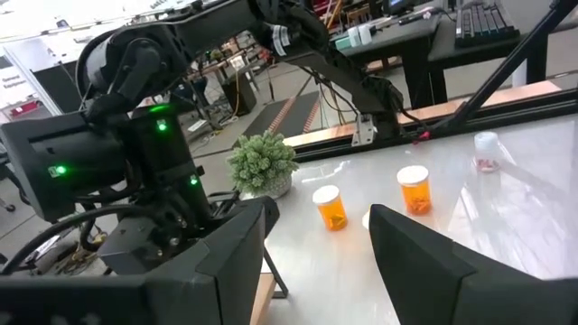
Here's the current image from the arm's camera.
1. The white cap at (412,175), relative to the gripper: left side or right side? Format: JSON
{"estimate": "right"}
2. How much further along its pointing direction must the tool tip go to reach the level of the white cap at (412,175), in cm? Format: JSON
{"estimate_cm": 32.7}
